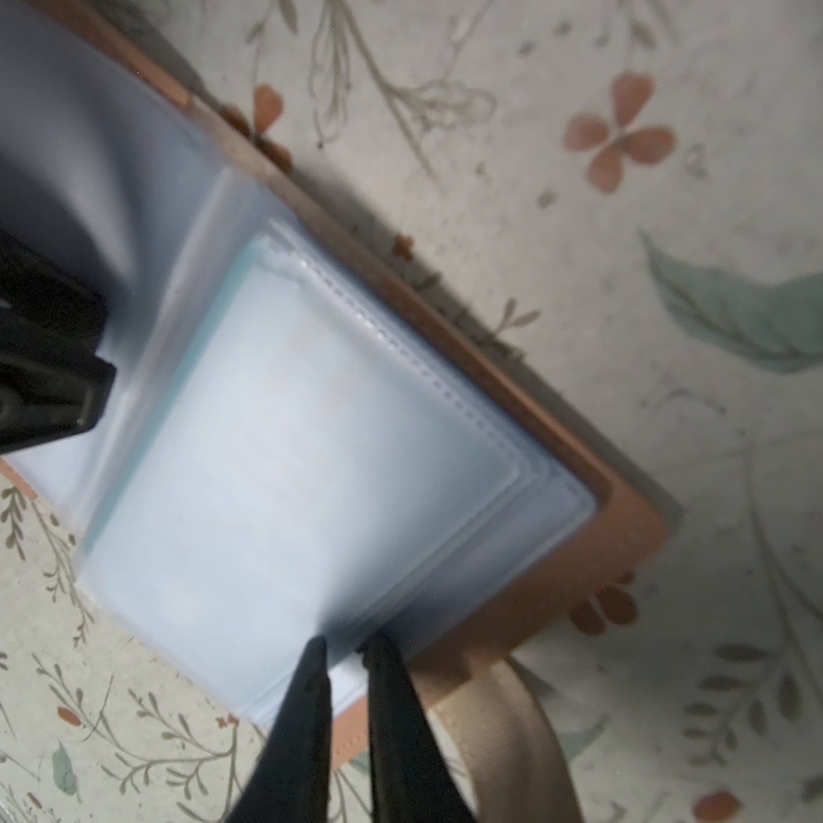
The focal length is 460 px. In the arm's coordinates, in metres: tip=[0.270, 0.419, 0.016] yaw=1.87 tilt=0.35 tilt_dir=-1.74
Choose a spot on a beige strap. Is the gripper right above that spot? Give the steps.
Beige strap: at (493, 718)
Spot straight below the gripper: (361, 660)
Gap right in the picture ≈ 0.028 m
Gap up in the picture ≈ -0.005 m
Picture right, in the arm's axes = (cos(yaw), sin(yaw)) = (cos(1.87), sin(1.87)) = (-0.295, 0.956)
Picture up, in the arm's axes = (-sin(yaw), cos(yaw)) = (-0.956, -0.295)
Move = gap right × picture right + gap up × picture up = 0.028 × (-0.295, 0.956) + (-0.005) × (-0.956, -0.295) = (-0.003, 0.028) m
Target = tip + move = (0.270, 0.419) + (-0.003, 0.028) = (0.267, 0.447) m
Length of the move = √((-0.003)² + 0.028²) = 0.028 m
Lined up (within 0.02 m)? 0.028 ≥ 0.02, so no
